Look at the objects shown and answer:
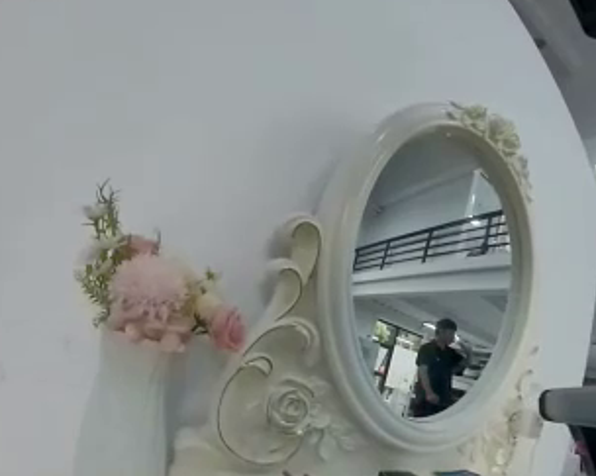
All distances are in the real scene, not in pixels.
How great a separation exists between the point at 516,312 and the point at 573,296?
379 millimetres

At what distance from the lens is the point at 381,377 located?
407 mm

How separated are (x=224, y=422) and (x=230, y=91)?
419 millimetres

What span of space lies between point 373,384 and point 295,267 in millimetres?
193

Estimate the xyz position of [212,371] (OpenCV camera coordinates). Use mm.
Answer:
(-120, 165, 378)

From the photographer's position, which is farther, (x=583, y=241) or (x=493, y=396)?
(x=583, y=241)

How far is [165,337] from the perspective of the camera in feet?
0.805

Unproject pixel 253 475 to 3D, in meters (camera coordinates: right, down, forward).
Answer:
(-0.075, 0.274, 0.296)

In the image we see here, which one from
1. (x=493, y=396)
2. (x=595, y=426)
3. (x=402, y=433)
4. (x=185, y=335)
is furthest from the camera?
(x=493, y=396)

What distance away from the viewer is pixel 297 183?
0.416 meters

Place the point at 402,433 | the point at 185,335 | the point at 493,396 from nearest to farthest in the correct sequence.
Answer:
1. the point at 185,335
2. the point at 402,433
3. the point at 493,396

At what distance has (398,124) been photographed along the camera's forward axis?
1.540 feet

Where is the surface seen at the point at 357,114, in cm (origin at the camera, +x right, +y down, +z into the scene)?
(8.2, -19.4, 47.2)

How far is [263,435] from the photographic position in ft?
1.029

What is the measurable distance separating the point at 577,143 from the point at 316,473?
1.434 metres

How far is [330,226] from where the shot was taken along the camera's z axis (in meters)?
0.397

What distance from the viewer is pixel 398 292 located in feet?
1.511

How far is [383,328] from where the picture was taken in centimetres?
43.4

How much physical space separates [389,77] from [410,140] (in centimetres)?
13.2

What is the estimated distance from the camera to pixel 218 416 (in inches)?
12.08

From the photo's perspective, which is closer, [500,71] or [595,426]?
[595,426]

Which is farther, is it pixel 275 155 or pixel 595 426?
pixel 275 155

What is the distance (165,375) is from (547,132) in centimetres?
112.4
